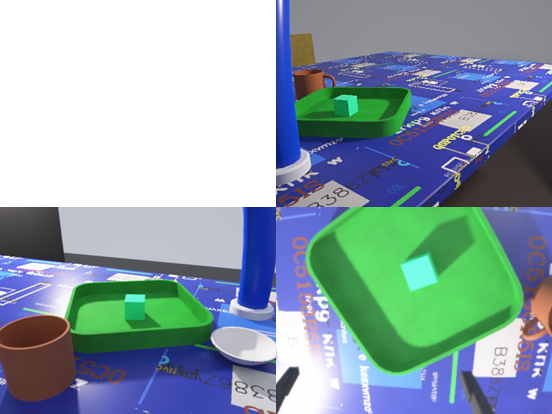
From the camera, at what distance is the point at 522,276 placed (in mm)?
414

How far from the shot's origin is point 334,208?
1.353ft

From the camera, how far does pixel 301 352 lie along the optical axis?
20.04 inches

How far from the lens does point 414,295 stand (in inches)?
17.42

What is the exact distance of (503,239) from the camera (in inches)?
15.75

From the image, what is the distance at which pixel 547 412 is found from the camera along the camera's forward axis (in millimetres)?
491

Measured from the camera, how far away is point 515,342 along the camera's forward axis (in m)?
0.45
